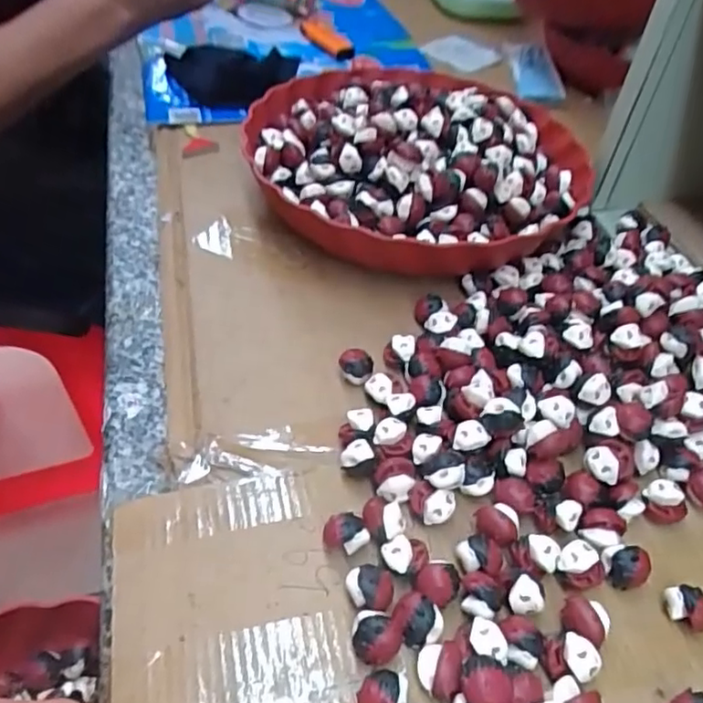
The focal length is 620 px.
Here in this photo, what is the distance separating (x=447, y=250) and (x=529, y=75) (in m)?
0.422

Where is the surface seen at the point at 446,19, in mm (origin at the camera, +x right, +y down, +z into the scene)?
(118, -410, 763)

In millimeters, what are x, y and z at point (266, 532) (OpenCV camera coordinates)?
(-38, 82, 278)

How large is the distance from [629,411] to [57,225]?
23.32 inches

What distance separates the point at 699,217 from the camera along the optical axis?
19.72 inches

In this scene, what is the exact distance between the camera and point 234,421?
320 mm

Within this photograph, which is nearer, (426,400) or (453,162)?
(426,400)

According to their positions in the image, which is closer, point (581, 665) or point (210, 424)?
point (581, 665)

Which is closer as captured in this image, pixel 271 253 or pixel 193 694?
pixel 193 694

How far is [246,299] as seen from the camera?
1.269ft

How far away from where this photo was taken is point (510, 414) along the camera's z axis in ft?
0.962

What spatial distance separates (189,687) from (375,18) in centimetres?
72.9

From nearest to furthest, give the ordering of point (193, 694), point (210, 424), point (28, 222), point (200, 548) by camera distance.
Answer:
point (193, 694)
point (200, 548)
point (210, 424)
point (28, 222)

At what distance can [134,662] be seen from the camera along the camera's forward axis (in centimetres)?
23.9

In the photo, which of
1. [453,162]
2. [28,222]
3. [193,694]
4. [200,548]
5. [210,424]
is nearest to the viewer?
[193,694]

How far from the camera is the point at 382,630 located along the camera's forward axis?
0.236m

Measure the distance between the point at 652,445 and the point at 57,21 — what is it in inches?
20.65

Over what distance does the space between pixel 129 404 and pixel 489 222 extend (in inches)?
9.79

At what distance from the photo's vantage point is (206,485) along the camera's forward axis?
0.292 m

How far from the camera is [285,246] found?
42.6 cm

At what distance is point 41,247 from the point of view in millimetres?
672

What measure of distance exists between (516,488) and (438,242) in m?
0.156

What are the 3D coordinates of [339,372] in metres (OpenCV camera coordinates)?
(-0.007, 0.012, 0.347)
